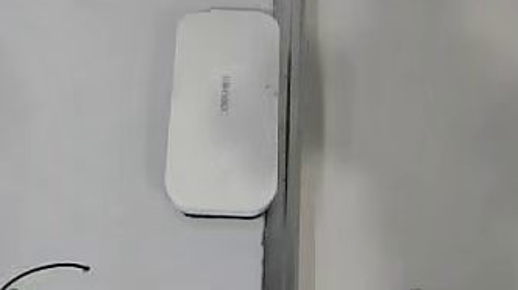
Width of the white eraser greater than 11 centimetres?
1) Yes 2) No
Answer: 2
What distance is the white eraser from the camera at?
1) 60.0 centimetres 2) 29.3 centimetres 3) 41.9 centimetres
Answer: 3
